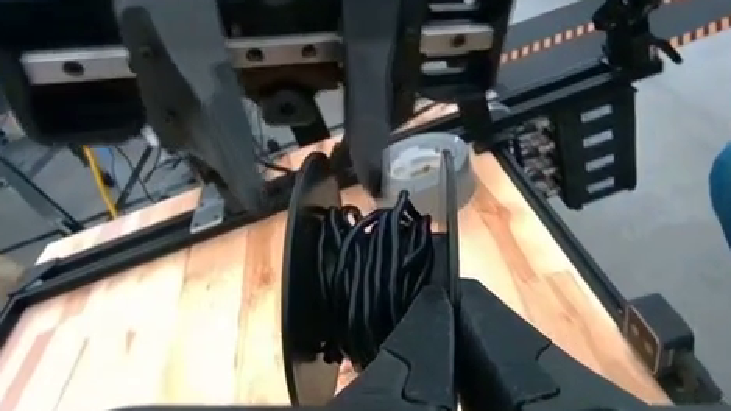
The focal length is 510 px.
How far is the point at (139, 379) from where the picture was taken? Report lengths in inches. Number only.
22.7
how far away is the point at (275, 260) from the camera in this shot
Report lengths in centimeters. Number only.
66.7
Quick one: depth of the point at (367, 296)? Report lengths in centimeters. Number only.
12.4
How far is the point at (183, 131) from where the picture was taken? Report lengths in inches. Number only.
7.0
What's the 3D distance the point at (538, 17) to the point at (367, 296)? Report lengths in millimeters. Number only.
3192
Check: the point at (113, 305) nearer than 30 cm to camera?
no
